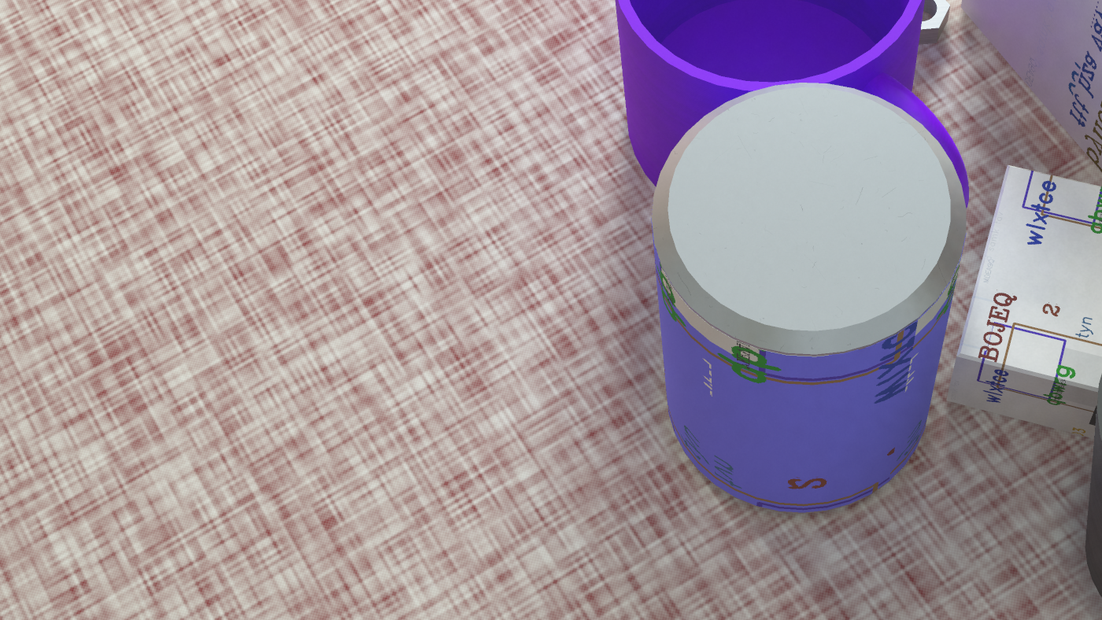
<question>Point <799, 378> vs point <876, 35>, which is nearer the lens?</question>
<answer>point <799, 378></answer>
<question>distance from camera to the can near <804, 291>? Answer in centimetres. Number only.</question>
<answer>44.2</answer>
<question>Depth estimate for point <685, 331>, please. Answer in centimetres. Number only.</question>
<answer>46.3</answer>
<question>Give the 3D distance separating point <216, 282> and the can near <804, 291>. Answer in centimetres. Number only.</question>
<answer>21.4</answer>
